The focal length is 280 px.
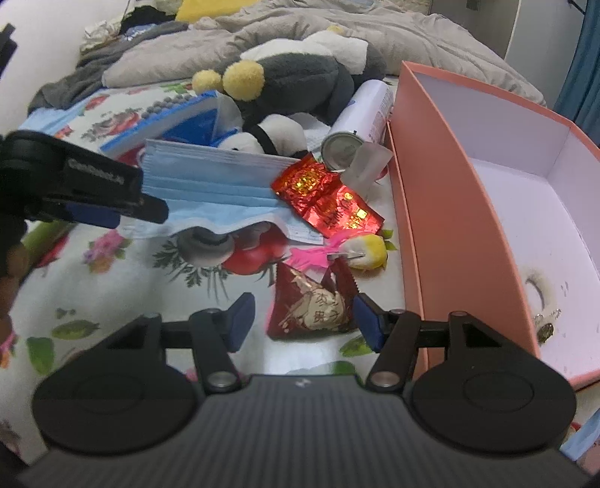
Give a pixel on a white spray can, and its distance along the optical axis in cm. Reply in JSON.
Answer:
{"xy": [363, 109], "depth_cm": 30.8}

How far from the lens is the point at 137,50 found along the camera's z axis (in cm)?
54.6

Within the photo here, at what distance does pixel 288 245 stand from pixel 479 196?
16.3 cm

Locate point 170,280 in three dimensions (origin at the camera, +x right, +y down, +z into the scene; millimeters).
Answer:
(-113, 41, 212)

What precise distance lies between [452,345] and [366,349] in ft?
0.412

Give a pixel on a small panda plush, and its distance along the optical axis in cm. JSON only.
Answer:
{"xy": [277, 135], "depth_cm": 26.5}

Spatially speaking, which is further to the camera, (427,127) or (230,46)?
(230,46)

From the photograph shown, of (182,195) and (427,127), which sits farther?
(182,195)

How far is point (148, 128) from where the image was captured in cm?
22.7

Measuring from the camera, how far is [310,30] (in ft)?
1.564

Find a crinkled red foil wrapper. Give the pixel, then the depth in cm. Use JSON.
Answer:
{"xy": [330, 199], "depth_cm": 25.8}

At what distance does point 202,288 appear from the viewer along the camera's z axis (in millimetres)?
210

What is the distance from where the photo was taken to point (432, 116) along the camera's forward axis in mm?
179

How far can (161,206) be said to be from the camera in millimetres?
198

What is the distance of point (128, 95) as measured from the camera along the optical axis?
43.9 cm

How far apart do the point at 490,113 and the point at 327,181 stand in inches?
10.14

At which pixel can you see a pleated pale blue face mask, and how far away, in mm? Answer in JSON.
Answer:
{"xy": [213, 188], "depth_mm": 239}

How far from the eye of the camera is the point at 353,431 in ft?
0.134

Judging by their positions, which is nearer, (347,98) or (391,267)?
(391,267)

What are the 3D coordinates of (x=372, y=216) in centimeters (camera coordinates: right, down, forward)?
(6.3, -1.5, 25.4)

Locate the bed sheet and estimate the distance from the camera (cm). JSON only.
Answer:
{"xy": [123, 285], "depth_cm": 20.4}

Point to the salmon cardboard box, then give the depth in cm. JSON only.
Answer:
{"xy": [450, 210], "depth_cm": 14.7}

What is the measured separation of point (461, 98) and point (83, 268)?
18.68 inches
